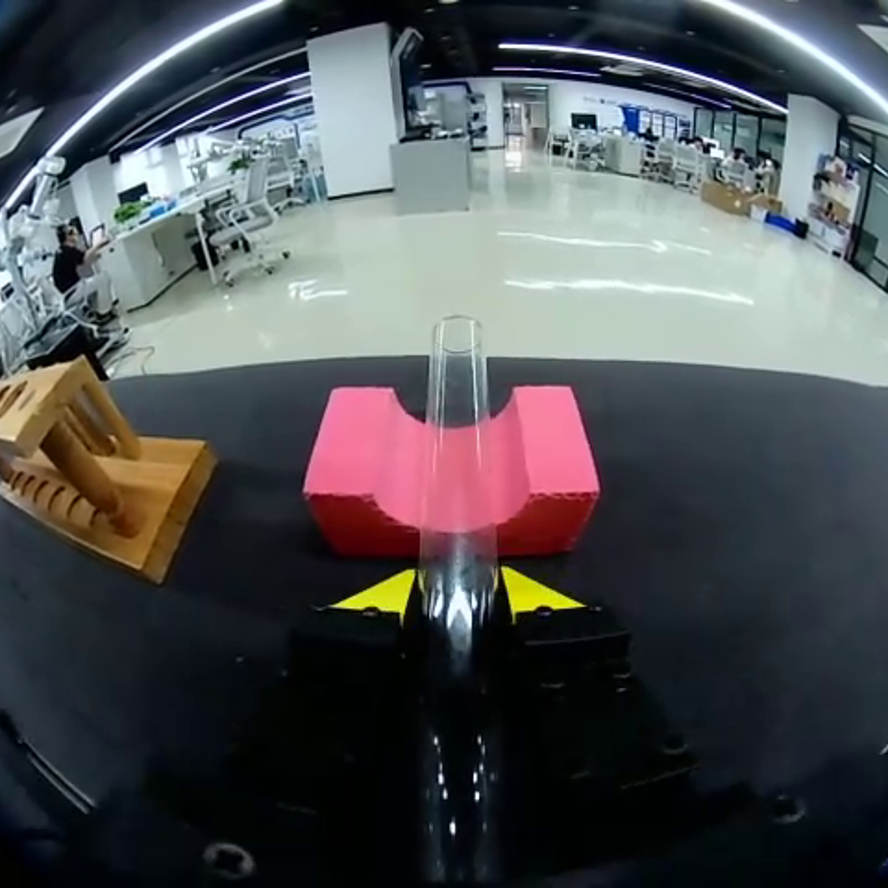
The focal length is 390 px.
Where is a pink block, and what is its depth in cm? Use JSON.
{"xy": [365, 480], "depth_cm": 10.4}
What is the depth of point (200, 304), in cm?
226.4
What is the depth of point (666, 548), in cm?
12.1
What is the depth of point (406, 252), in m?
2.531
